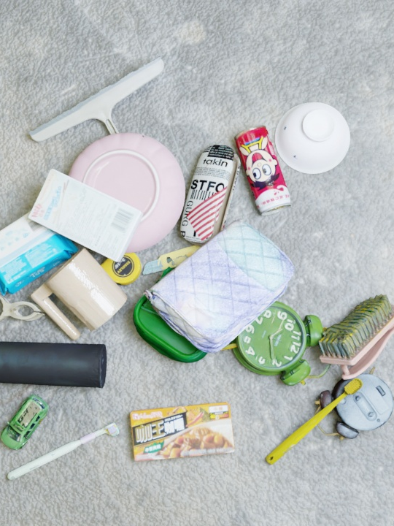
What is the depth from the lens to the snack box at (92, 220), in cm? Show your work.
Edges: (38, 194), (131, 239)
True size across the line of sight ~ 15.6 cm
Size in pixels = sqrt((131 - 38)**2 + (239 - 194)**2) = 103 px
Focal length ~ 670 px
Distance from the camera = focal length * true size / size in pixels = 670 * 15.6 / 103 = 101.5 cm
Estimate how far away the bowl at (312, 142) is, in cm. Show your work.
Edges: (274, 138), (350, 138)
True size across the line of sight ~ 11.9 cm
Size in pixels = 350 - 274 = 76 px
Distance from the camera = focal length * true size / size in pixels = 670 * 11.9 / 76 = 104.9 cm
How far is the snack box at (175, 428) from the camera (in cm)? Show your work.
Edges: (131, 436), (232, 426)
True size across the line of sight ~ 15.5 cm
Size in pixels = sqrt((232 - 131)**2 + (436 - 426)**2) = 101 px
Distance from the camera = focal length * true size / size in pixels = 670 * 15.5 / 101 = 102.8 cm
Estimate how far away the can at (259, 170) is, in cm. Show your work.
Edges: (249, 129), (277, 210)
True size across the line of sight ~ 13.4 cm
Size in pixels = sqrt((277 - 249)**2 + (210 - 129)**2) = 86 px
Distance from the camera = focal length * true size / size in pixels = 670 * 13.4 / 86 = 104.4 cm
